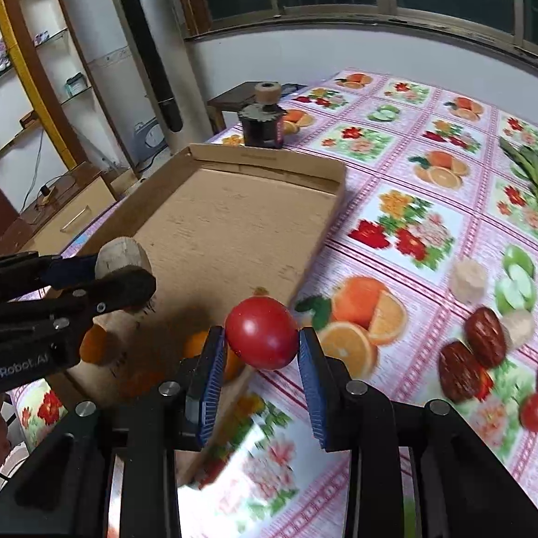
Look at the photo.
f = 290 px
**Question:** Teleop here, how wide is the red tomato located at (262, 334) so I can set the jaws? [mm] Answer in JSON.
**Answer:** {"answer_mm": 33}

**Question:** Report the point-to-point distance between the fruit-print tablecloth located at (414, 202) and the red tomato located at (262, 334). [mm] Answer in JSON.
**Answer:** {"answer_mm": 236}

**Question:** Depth-wise, the fruit-print tablecloth located at (414, 202) or the red tomato located at (262, 334): which comes first? Answer in JSON.
**Answer:** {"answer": "red tomato"}

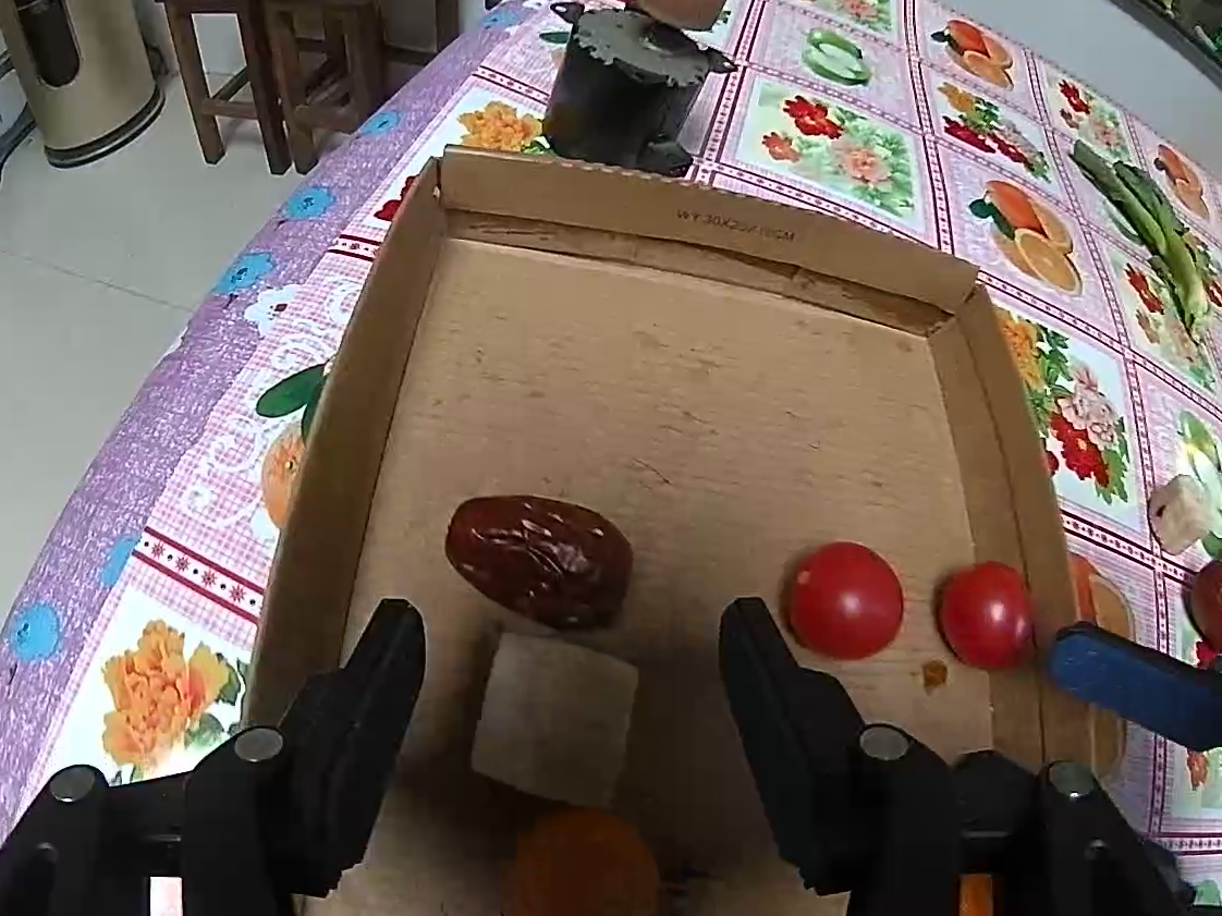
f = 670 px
**Question:** Teleop here, how wide is the date located at (538, 560) so I can set the jaws? [mm] Answer in JSON.
**Answer:** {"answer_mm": 28}

**Question:** Report the point-to-point distance between the date located at (538, 560) and the cardboard tray located at (711, 223). [mm] Answer in JSON.
**Answer:** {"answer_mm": 128}

**Question:** Depth-wise, the cardboard tray located at (711, 223) or the date located at (538, 560): which comes first? Answer in JSON.
**Answer:** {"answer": "date"}

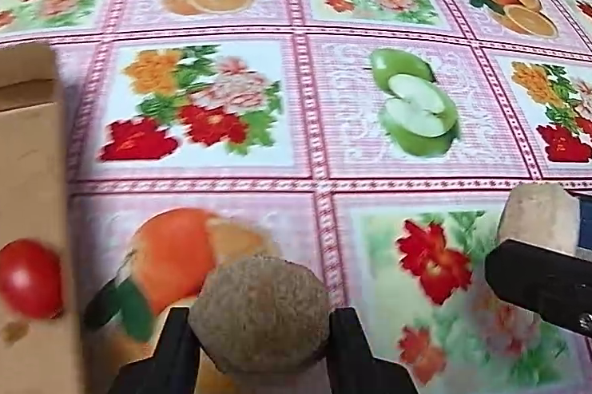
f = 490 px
**Question:** Teleop here, how wide is the round brown fruit located at (260, 324) so I can set the jaws? [mm] Answer in JSON.
**Answer:** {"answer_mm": 31}

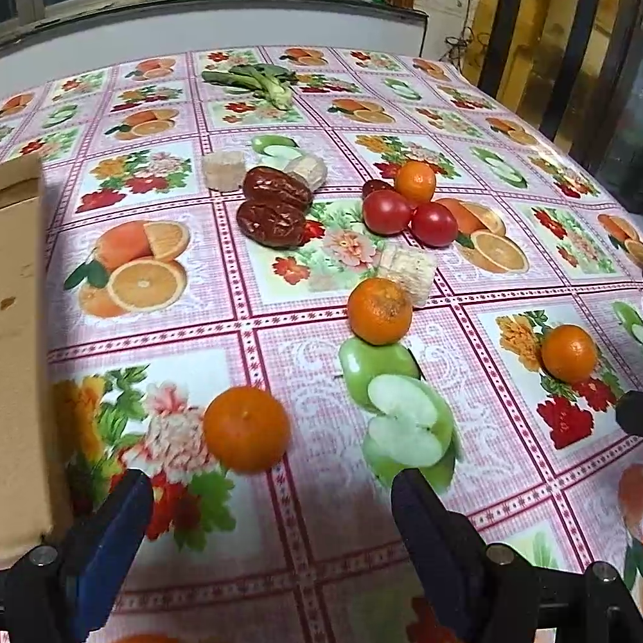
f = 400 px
**Question:** Teleop here, how wide is the mandarin located at (247, 428) so I can set the jaws? [mm] Answer in JSON.
**Answer:** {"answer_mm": 35}

